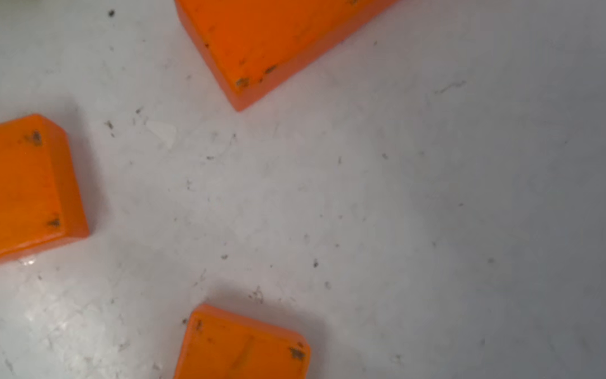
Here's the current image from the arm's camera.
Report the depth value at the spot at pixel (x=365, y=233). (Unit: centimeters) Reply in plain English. The camera is 9.9 centimeters from the spot at pixel (x=365, y=233).
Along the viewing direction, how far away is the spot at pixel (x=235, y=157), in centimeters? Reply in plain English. It's roughly 9.6 centimeters from the lens.
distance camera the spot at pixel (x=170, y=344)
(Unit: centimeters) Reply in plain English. That's 8.8 centimeters.
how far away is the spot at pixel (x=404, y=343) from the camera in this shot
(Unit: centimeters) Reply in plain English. About 9.7 centimeters.
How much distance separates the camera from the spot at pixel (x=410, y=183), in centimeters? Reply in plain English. It's 10.2 centimeters away.
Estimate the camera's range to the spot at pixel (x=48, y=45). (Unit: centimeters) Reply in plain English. Its depth is about 9.2 centimeters.
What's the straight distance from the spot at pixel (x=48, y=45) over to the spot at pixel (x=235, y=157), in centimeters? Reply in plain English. Roughly 5.6 centimeters in a straight line.
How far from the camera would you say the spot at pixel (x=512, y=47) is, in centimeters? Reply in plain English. The camera is 11.1 centimeters from the spot at pixel (x=512, y=47).
